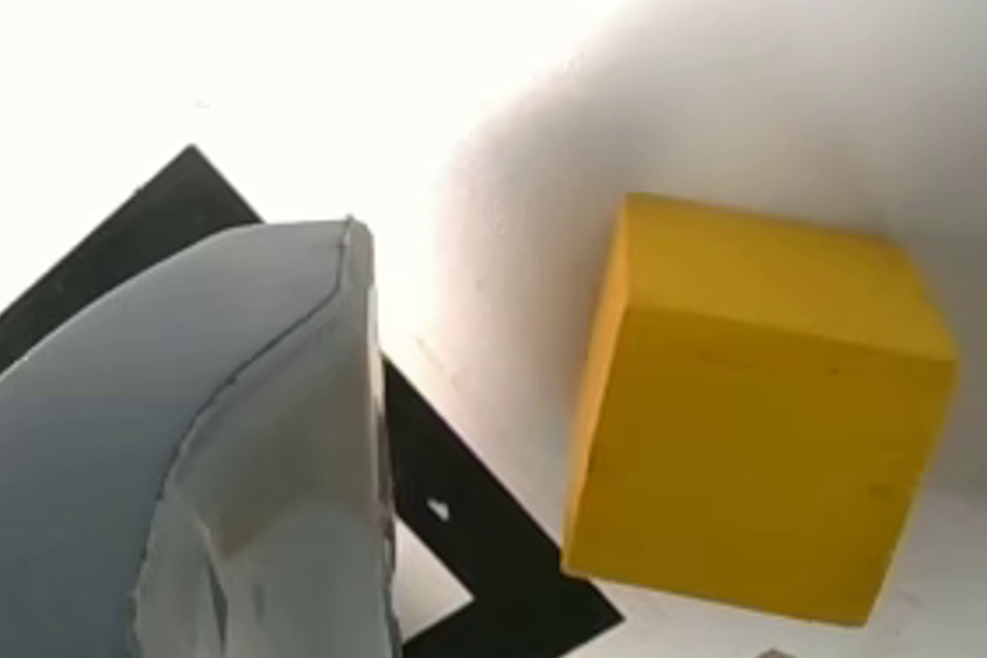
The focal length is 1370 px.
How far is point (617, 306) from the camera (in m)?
0.17
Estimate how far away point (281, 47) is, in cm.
19.8
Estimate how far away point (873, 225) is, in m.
0.20
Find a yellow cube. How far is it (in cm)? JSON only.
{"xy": [754, 407], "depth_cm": 16.6}
